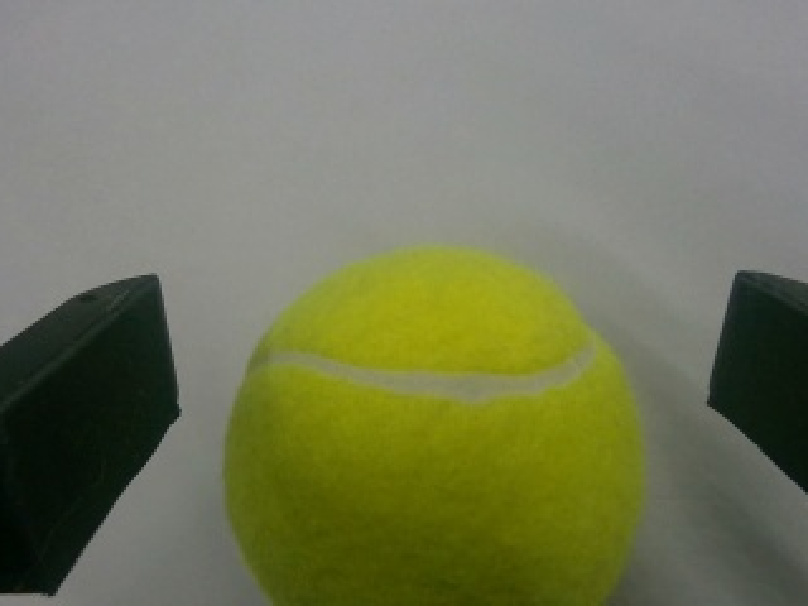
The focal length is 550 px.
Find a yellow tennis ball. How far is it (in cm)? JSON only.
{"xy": [435, 438], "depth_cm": 6.1}
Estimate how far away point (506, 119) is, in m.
0.148
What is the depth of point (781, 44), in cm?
13.6
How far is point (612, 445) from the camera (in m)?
0.069
